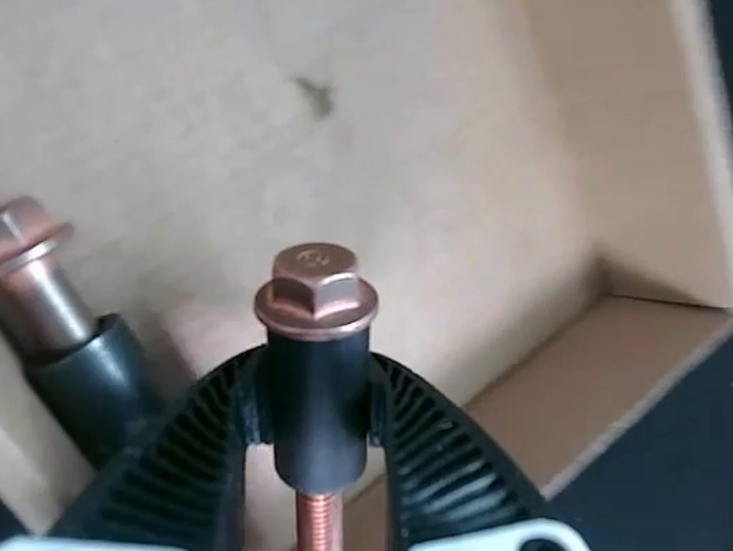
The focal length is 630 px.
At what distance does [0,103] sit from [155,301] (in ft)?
0.173

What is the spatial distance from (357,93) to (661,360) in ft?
0.388

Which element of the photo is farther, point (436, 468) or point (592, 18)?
point (592, 18)

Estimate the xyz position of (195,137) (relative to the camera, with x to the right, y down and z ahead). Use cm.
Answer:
(-4.0, -3.2, 14.5)

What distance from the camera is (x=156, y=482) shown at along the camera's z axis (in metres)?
0.088

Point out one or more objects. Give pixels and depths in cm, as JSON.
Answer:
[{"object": "open cardboard box", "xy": [181, 56], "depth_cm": 14.2}, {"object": "copper bolt", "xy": [314, 294], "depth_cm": 10.3}]

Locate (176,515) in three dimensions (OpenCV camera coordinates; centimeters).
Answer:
(-2.5, 3.2, 8.4)

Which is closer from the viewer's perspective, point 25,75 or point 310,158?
point 25,75

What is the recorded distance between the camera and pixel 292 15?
15.4cm

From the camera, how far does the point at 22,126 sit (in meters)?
0.127

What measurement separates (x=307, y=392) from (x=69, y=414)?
0.164 ft

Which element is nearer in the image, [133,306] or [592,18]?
[133,306]

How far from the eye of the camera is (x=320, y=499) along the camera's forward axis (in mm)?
126

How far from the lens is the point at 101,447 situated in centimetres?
12.6

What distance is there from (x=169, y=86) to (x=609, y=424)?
5.70 inches

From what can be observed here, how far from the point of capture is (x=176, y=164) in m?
0.144

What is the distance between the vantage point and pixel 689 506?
10.66 inches

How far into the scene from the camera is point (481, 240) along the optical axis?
19.4cm
